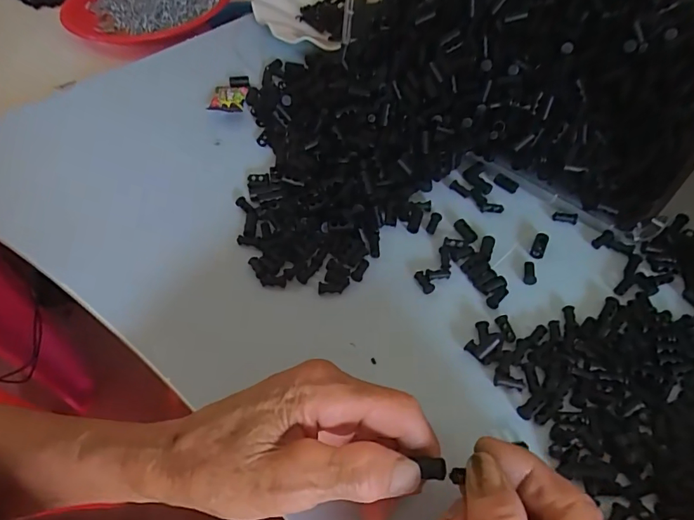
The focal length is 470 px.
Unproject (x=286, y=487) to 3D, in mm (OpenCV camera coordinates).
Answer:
(-23, 87, 181)

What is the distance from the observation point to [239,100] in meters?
0.42

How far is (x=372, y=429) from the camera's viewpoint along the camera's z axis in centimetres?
20.6

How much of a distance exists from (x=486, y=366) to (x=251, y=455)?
0.15 meters

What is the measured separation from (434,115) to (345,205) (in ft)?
0.36

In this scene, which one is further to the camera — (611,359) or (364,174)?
(364,174)

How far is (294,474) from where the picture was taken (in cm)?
18.3

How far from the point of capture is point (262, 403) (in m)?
0.20

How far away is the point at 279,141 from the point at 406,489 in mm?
291

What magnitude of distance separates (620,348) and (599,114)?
0.579ft

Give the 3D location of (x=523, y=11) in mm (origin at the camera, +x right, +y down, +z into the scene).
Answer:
(132, -187, 355)

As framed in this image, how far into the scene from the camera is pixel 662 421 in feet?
0.82

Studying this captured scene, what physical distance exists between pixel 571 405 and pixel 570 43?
0.849 ft

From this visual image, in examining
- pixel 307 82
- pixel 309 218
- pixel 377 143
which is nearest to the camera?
pixel 309 218

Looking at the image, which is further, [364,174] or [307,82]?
[307,82]

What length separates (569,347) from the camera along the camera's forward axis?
0.916 feet

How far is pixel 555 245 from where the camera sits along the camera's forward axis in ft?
1.09

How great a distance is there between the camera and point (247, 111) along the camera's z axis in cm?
42.7

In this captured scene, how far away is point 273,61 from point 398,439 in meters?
0.39

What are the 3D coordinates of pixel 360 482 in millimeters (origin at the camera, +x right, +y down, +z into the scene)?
(5, 87, 185)

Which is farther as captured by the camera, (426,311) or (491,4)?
(491,4)

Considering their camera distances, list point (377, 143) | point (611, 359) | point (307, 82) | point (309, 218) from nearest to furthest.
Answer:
point (611, 359), point (309, 218), point (377, 143), point (307, 82)

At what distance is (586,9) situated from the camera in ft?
1.13
